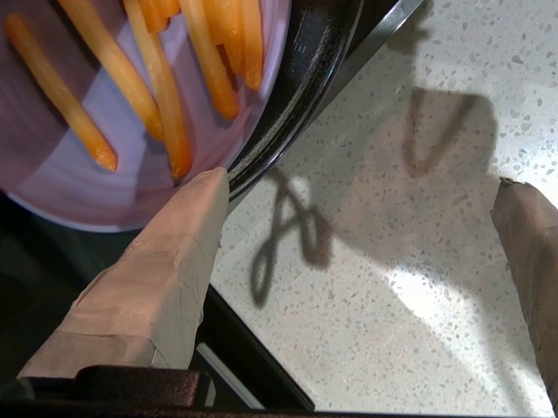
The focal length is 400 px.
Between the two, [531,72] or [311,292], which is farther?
[311,292]

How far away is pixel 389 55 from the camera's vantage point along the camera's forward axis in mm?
198

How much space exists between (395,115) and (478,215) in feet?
0.226

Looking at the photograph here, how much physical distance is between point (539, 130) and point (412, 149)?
0.061m

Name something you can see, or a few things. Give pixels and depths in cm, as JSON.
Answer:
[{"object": "turntable", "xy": [304, 76], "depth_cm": 15.3}]

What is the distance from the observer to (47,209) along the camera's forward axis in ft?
0.628

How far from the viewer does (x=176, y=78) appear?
0.180 metres

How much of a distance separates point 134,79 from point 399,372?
0.218 meters

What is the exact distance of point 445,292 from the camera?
8.57 inches

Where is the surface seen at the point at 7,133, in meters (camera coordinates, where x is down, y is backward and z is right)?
(-0.036, -0.204, -0.128)

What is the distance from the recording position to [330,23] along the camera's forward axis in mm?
147

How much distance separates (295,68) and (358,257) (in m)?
0.121

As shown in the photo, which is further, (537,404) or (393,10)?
(537,404)

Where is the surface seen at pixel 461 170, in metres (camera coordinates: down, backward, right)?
(-0.020, -0.198, 0.094)

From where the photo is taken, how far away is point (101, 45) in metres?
0.181

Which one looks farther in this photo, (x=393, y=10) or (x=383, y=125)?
(x=383, y=125)

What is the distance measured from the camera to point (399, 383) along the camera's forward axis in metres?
0.244

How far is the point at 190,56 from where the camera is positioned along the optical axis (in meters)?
0.175
